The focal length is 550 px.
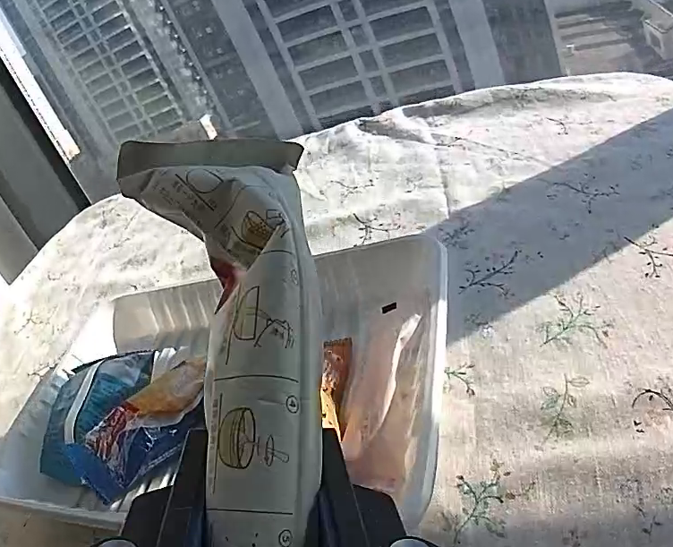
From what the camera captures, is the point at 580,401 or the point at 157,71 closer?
the point at 580,401

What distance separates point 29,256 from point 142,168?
2.556ft

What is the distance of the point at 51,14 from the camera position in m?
0.625

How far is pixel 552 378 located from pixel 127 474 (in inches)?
8.67

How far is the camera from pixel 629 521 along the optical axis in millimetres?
185

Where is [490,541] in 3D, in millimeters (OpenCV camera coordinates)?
(66, 107, 202)

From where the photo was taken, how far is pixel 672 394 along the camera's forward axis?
221 mm

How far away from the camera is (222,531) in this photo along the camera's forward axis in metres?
0.083

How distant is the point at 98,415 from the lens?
29.7 cm

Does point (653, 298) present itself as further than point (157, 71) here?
No

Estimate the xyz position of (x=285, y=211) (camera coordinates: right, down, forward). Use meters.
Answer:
(-0.010, -0.012, 0.110)

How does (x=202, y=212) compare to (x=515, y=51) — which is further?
(x=515, y=51)

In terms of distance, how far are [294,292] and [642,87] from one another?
513 millimetres

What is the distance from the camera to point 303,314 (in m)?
0.103

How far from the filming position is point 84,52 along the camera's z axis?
2.156 feet

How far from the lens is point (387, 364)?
0.268m

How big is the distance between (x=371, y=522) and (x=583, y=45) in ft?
2.030

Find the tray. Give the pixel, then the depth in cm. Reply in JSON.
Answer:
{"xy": [430, 287], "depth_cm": 29.8}
